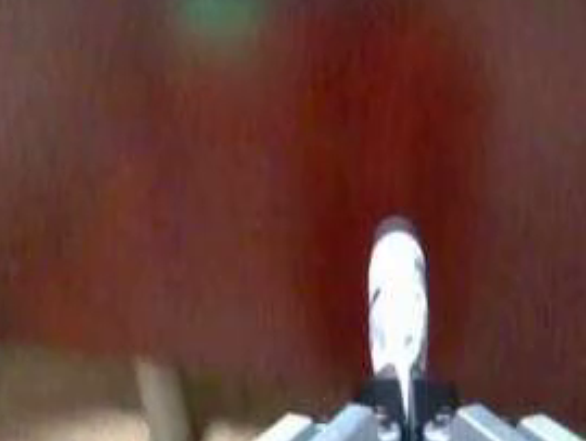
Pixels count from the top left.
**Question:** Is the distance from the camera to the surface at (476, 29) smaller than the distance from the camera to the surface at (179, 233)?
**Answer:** yep

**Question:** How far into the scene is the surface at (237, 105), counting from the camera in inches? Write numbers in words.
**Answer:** twenty inches

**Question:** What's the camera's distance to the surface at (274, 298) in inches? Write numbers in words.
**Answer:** twenty-four inches

